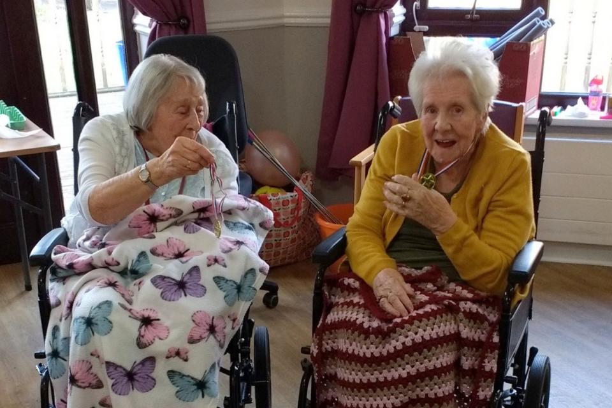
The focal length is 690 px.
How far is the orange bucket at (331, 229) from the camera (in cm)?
311.1
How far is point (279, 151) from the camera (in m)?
3.145
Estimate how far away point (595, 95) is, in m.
3.229
